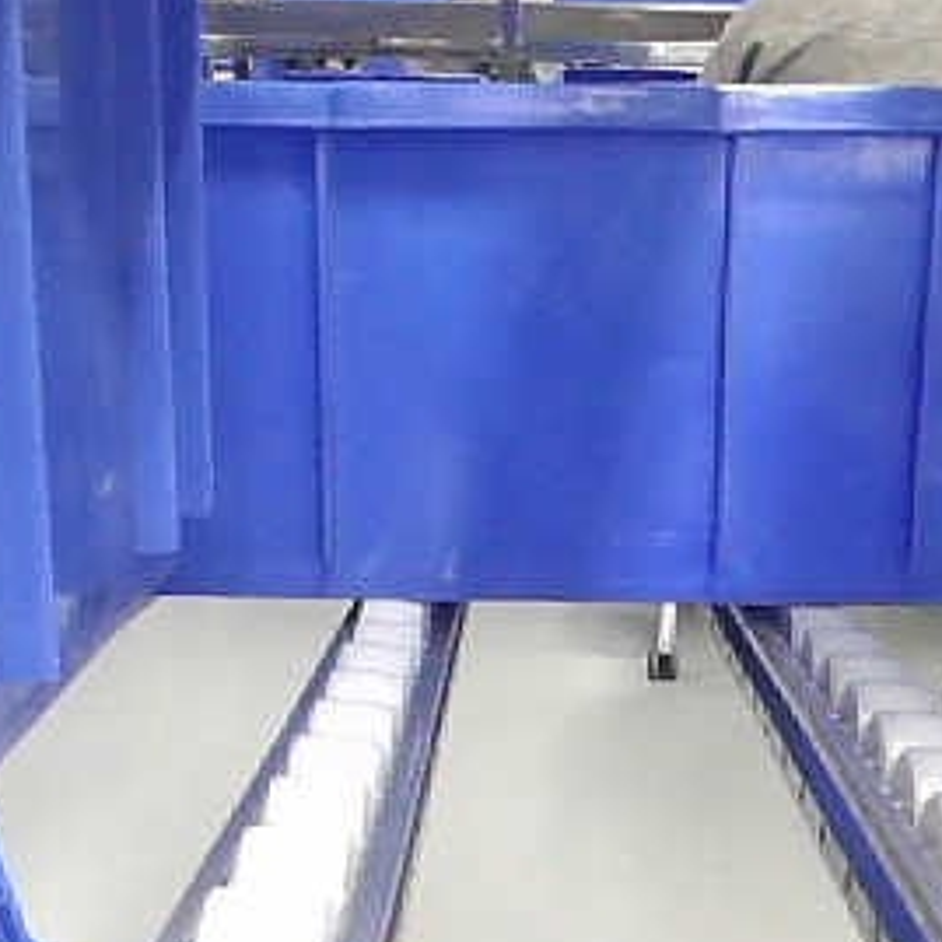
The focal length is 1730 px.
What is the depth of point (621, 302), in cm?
58.3
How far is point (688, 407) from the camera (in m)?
0.601
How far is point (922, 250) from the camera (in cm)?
58.2
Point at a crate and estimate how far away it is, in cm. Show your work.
Location: (558, 337)
Endpoints: (613, 596), (619, 88)
Size in the image = sqrt((619 - 613)**2 + (596 - 88)**2) = 508 px
True size ~ 17.2 cm
Distance from the camera = focal length * true size / size in the image = 1730 * 17.2 / 508 = 58.6 cm
